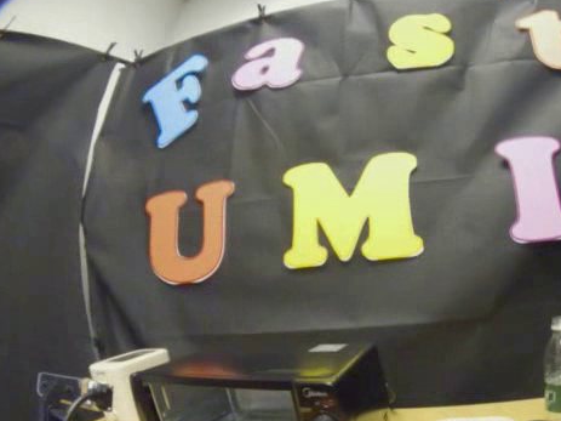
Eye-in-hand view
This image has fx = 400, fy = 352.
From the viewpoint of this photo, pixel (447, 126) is 94 cm away.
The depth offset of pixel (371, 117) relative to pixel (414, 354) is 22 cm.
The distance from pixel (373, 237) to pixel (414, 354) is 34 cm.
